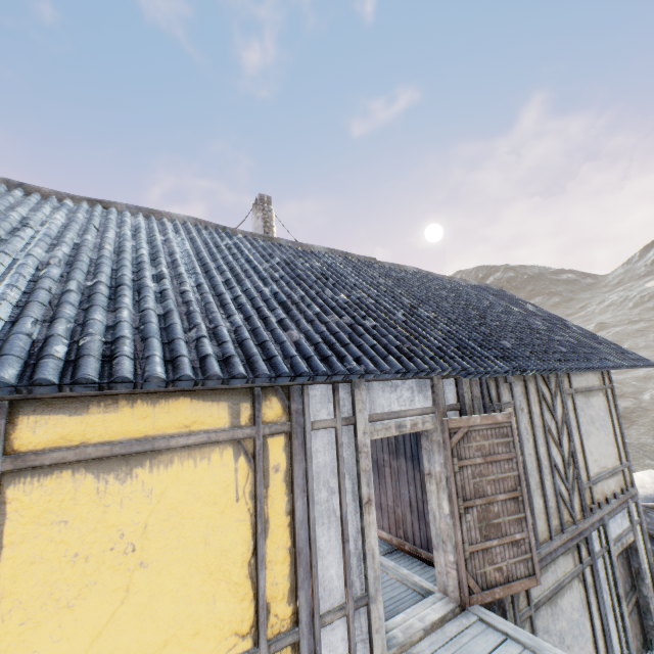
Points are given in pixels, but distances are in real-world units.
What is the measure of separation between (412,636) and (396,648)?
230mm

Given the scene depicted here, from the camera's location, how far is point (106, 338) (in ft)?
7.84

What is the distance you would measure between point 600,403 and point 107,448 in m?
9.34

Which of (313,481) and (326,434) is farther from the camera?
(326,434)

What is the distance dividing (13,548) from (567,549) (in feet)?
24.0

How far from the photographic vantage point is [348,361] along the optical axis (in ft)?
10.3

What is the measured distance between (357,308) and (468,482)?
2.72 meters

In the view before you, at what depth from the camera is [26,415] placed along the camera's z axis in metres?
2.24

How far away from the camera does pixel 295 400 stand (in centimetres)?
332

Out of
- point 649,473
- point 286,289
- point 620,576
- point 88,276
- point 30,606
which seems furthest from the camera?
point 649,473

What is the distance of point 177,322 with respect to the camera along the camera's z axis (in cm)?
279

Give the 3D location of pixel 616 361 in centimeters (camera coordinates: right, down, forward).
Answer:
(615, 73, 694)

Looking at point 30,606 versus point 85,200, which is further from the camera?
point 85,200

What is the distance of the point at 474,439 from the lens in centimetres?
440

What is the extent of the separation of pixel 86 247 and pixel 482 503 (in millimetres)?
5667

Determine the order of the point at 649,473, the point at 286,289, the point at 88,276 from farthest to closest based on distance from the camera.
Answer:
the point at 649,473 → the point at 286,289 → the point at 88,276

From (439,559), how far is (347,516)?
1.79m

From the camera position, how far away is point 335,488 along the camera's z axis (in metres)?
3.42

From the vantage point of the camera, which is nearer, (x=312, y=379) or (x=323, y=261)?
(x=312, y=379)

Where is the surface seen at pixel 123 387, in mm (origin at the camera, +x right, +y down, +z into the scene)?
(-1308, 390, 2098)

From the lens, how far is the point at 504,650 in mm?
3318

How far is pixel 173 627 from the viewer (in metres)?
2.46

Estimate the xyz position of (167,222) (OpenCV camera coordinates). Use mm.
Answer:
(-2697, -1767, 5516)
